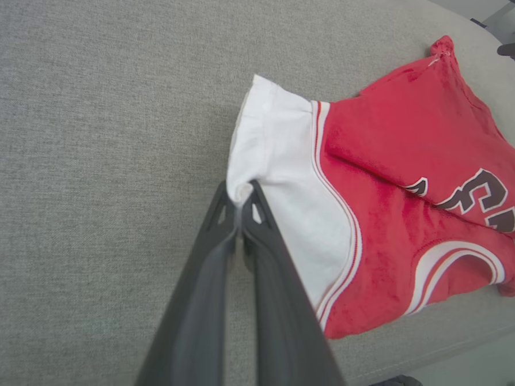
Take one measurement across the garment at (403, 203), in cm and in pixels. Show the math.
Actual span: about 19.8 cm
Endpoints: (375, 82), (427, 303)
Span in pixels = sqrt((427 - 375)^2 + (303 - 82)^2) = 227 px
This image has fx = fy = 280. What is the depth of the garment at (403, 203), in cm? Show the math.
Depth = focal length * actual span / span in pixels = 280 * 19.8 / 227 = 24.4 cm
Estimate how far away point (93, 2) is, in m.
0.200
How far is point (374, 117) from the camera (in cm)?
24.2
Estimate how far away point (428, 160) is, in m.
0.241
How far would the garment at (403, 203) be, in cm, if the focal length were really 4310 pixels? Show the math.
Depth = focal length * actual span / span in pixels = 4310 * 19.8 / 227 = 375.9 cm
